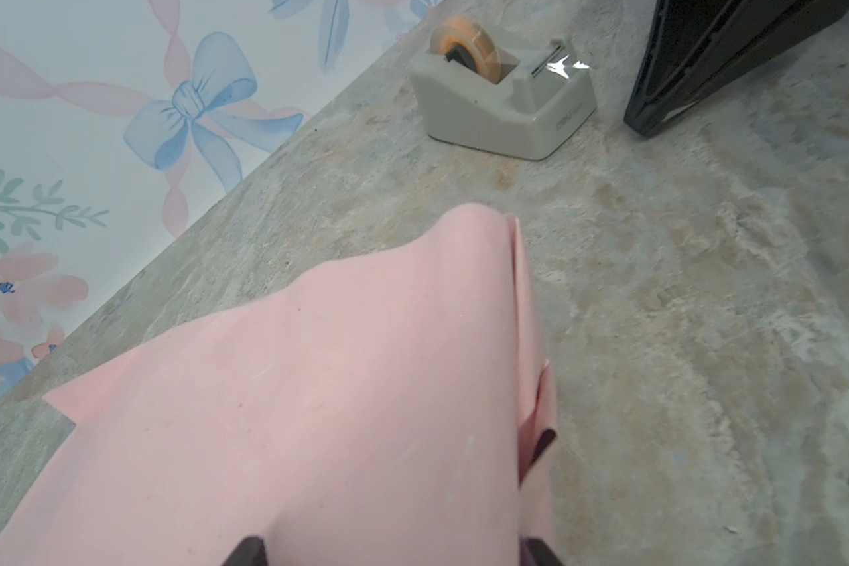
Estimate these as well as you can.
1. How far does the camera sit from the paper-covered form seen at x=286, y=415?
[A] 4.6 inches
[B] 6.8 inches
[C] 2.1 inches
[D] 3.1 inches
[A]
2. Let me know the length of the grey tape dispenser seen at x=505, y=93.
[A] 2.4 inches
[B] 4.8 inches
[B]
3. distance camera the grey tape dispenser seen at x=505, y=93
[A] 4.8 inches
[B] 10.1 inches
[B]
